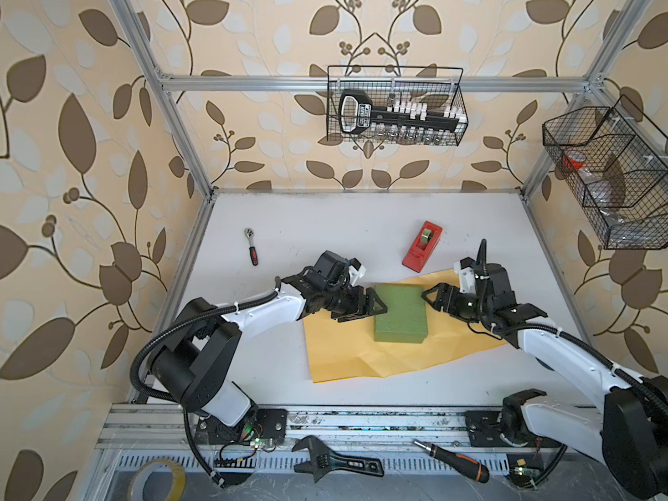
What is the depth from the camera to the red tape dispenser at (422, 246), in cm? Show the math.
Real size ≈ 16.7 cm
Edge pixels: (410, 270), (434, 223)
Apparent size = √((434 - 410)² + (270 - 223)²) = 53 px
Focal length ≈ 340 px
Distance = focal length · real size / apparent size = 340 · 16.7 / 53 = 107.1 cm
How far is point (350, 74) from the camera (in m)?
0.930
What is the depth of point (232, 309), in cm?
49.5
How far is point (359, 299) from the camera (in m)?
0.760
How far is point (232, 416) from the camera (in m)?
0.617
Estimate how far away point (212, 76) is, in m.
0.932
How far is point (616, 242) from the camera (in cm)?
67.9
